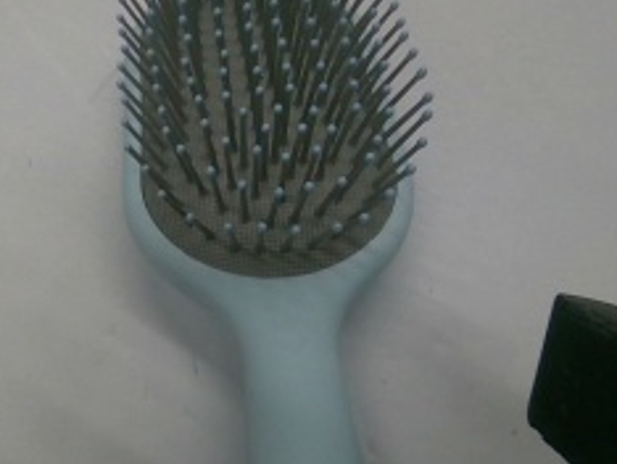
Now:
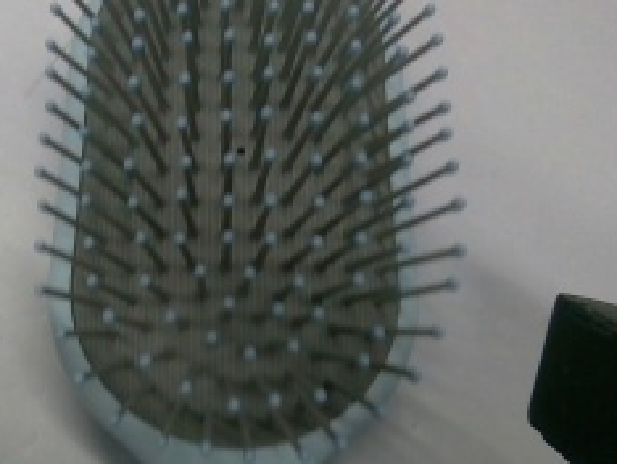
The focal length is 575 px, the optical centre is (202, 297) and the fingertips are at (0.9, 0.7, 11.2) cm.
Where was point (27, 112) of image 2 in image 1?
[93, 111]
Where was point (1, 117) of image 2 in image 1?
[70, 116]
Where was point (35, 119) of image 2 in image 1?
[100, 115]
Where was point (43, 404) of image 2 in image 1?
[121, 305]
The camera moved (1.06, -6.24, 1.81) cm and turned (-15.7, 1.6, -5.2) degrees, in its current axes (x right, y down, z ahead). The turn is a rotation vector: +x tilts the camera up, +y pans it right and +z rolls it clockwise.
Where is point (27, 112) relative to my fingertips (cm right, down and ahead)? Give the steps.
In image 1: (93, 111)
Lens distortion: small
Without the rotation = (93, 111) rotated by (15.7, -1.6, 5.2) degrees = (87, -99)
Shift in y = -99 - 112 = -211 px
Pixels from centre = -99 - 297 = -396 px
Depth = (focal length * move down - pixels from centre * move ahead) / shift = (575 * (-6.24) - (-396) * 1.81) / (-211) = (-3588 - (-716.76)) / (-211) = -2871.24 / (-211) = 13.6 cm
Right of the camera = (x - centre x) * depth / focal length = (27 - 202) * 13.6 / 575 = -4.1 cm
Down from the camera = (y - centre y) * depth / focal length = (112 - 297) * 13.6 / 575 = -4.4 cm
From the fingertips = (right, down, depth) - fingertips = (-4.1, -4.4, 13.6) - (0.9, 0.7, 11.2) = (-5.0, -5.1, 2.4) cm
Would the fingertips close on that exact spot? no
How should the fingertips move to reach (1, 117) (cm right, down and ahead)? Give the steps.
In image 1: (70, 116)
Lens distortion: small
Without the rotation = (70, 116) rotated by (15.7, -1.6, 5.2) degrees = (60, -96)
Shift in y = -96 - 117 = -213 px
Pixels from centre = -96 - 297 = -393 px
Depth = (focal length * move down - pixels from centre * move ahead) / shift = (575 * (-6.24) - (-393) * 1.81) / (-213) = (-3588 - (-711.33)) / (-213) = -2876.67 / (-213) = 13.5 cm
Right of the camera = (x - centre x) * depth / focal length = (1 - 202) * 13.5 / 575 = -4.7 cm
Down from the camera = (y - centre y) * depth / focal length = (117 - 297) * 13.5 / 575 = -4.2 cm
From the fingertips = (right, down, depth) - fingertips = (-4.7, -4.2, 13.5) - (0.9, 0.7, 11.2) = (-5.6, -4.9, 2.3) cm
Would the fingertips close on that exact spot? no
